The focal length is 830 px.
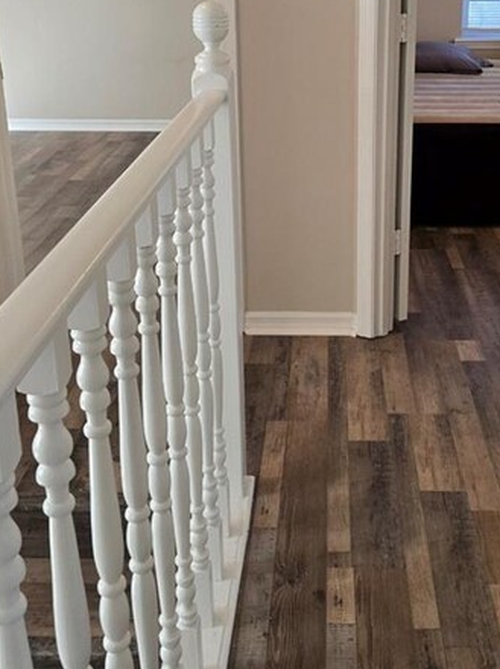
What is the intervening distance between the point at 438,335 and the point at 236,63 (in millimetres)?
1237

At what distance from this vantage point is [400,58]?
2722 mm

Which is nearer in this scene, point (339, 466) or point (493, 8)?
point (339, 466)

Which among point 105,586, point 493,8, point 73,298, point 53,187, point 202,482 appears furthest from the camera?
point 493,8

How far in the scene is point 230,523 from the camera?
2.09 metres

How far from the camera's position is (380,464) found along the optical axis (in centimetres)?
241

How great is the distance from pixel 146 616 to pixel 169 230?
0.56 m

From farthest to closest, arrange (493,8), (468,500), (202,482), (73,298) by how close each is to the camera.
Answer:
(493,8) > (468,500) > (202,482) > (73,298)

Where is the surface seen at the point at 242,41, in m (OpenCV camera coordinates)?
(-0.03, -0.99, 2.73)

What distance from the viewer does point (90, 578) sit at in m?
2.03

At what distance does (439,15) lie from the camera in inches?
245

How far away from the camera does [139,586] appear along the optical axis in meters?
1.24

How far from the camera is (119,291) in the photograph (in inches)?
41.2

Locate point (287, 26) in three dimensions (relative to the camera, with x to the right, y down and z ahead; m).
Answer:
(0.13, -1.04, 2.70)

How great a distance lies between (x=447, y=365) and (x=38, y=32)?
4.65m

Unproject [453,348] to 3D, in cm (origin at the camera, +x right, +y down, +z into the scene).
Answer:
(73, 5, 298)

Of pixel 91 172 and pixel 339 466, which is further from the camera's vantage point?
pixel 91 172

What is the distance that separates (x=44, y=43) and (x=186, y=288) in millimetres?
5360

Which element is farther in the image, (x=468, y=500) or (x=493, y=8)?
(x=493, y=8)

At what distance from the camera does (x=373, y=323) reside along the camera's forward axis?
10.0ft

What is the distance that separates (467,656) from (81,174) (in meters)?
4.15

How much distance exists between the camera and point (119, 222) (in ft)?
3.30

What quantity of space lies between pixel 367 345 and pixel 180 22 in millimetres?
3858
